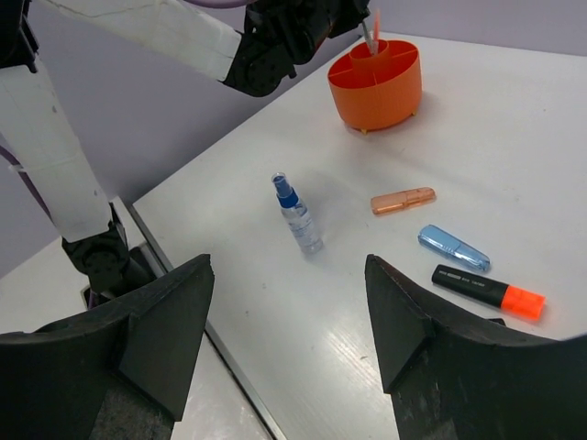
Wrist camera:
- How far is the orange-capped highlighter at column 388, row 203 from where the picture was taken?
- Roughly 48.6 cm.
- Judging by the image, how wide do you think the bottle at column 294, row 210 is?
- It measures about 2.9 cm.
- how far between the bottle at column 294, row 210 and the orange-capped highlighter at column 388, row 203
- 13.8 cm
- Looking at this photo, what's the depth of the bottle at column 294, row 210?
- It's 42.9 cm away.
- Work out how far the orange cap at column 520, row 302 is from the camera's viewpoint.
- Around 34.2 cm.
